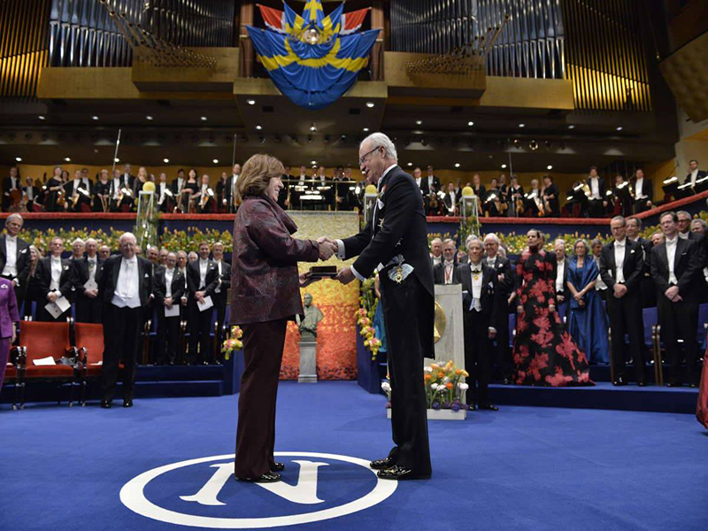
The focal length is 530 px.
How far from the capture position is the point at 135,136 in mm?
15578

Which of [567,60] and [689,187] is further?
[567,60]

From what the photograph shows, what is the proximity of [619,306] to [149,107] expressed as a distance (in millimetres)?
13192

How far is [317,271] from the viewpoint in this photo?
2.67 metres

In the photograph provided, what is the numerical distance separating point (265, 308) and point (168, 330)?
485cm

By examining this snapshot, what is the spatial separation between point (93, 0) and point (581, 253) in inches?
587

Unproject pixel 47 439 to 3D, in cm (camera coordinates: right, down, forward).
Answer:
(-200, 113, 346)

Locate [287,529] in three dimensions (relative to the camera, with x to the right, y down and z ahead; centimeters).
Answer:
(-22, 87, 175)

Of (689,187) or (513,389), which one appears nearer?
(513,389)

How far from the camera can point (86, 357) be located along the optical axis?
18.2 feet

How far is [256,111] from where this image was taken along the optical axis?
1429 cm

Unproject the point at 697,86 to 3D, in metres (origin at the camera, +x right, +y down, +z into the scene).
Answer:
(9.13, -4.76, 14.08)

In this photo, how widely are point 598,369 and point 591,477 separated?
167 inches

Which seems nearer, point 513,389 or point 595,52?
point 513,389

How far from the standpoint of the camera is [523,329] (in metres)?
5.64

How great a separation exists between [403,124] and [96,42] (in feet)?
29.1

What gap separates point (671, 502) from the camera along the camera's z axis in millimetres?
2016

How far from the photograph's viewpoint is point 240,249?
8.37 feet

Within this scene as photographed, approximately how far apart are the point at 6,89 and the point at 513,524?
17.5 meters

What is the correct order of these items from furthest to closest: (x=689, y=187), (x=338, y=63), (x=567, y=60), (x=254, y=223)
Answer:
(x=567, y=60) > (x=338, y=63) > (x=689, y=187) > (x=254, y=223)

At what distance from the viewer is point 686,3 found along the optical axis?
48.3ft

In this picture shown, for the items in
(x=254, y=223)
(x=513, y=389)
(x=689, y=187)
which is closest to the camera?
(x=254, y=223)

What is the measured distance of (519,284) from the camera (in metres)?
5.86
